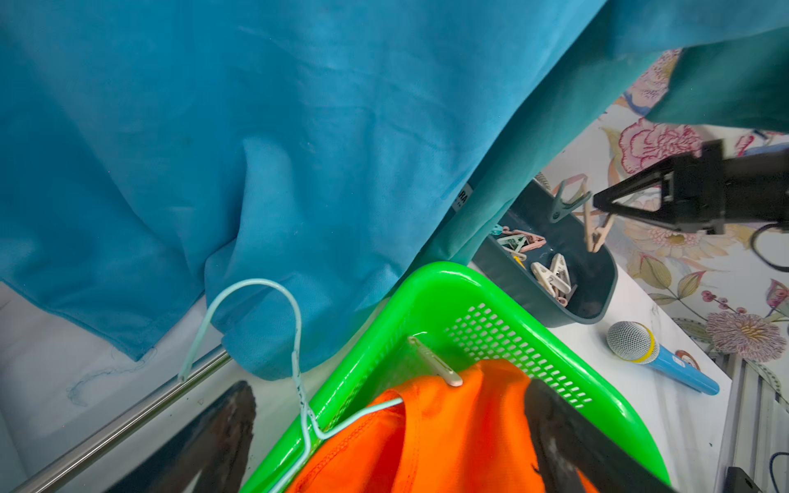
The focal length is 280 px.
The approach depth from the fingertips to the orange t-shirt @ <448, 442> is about 68 mm.
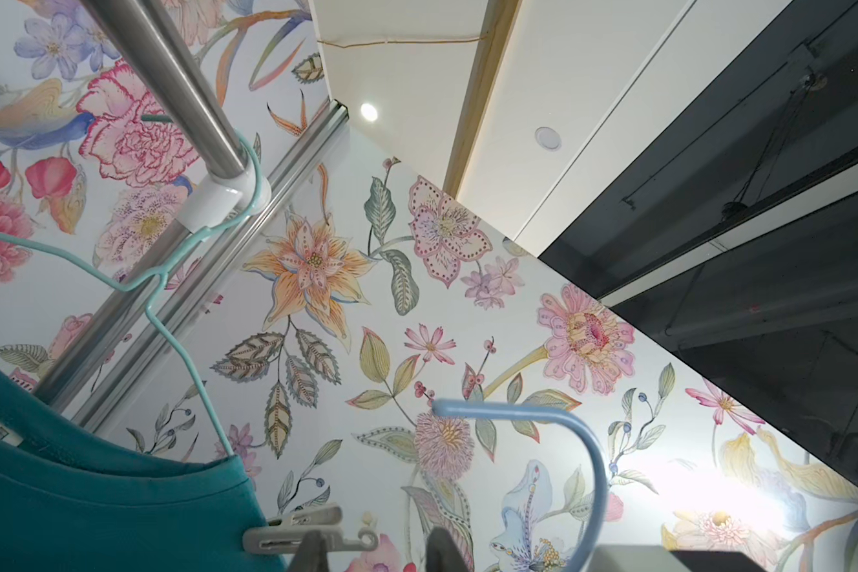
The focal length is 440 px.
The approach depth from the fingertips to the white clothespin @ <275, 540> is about 103 mm.
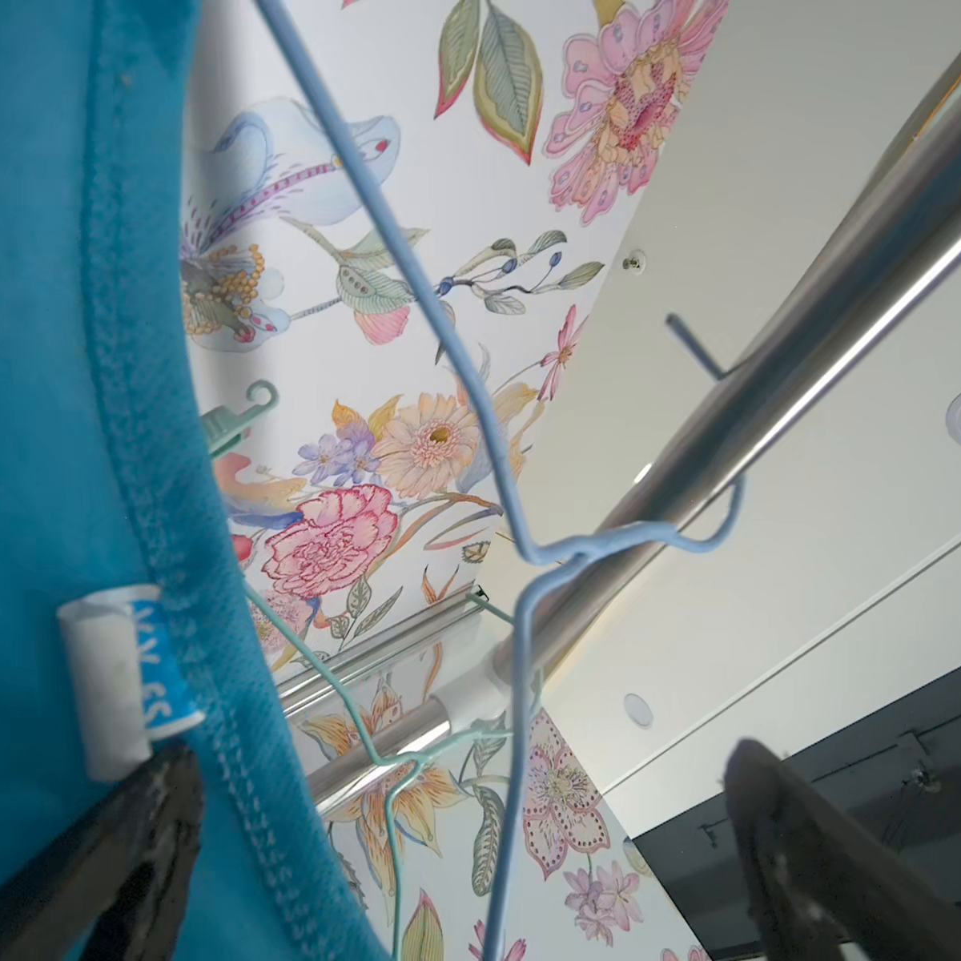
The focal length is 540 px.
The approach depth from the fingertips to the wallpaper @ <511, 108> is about 330 mm.
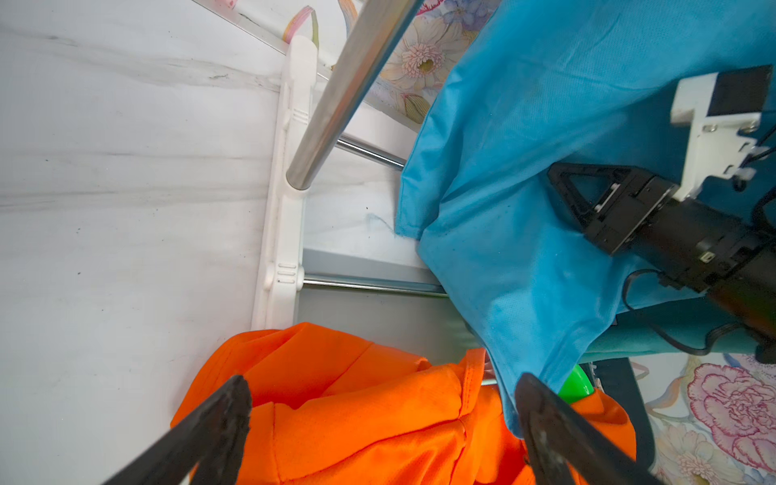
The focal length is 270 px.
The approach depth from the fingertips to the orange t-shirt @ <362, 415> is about 29 mm.
